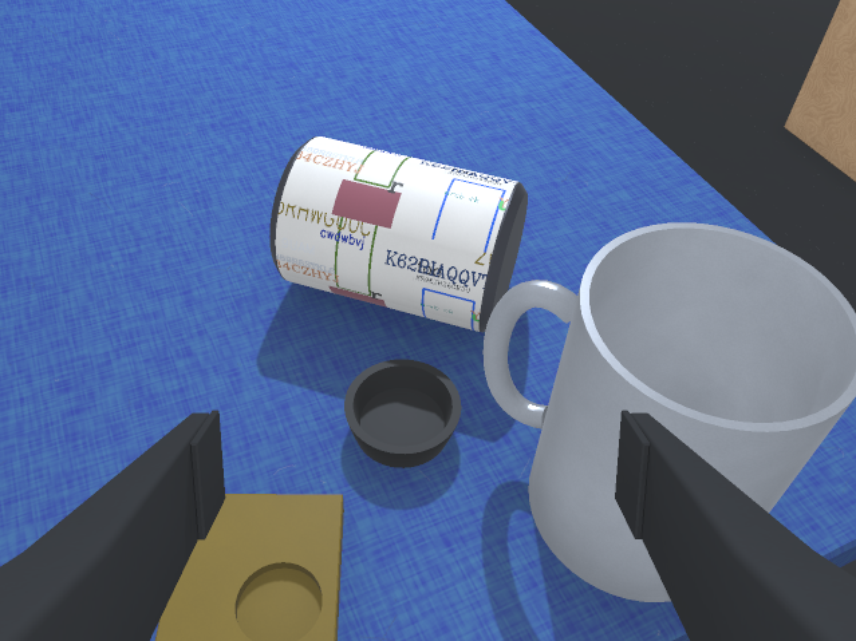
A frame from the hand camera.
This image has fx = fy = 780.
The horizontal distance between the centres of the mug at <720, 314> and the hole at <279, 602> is 15 cm.
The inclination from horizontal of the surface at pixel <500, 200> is 5°.
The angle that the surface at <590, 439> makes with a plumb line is 0°.
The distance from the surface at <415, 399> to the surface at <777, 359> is 15 cm.
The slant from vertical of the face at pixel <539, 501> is 0°.
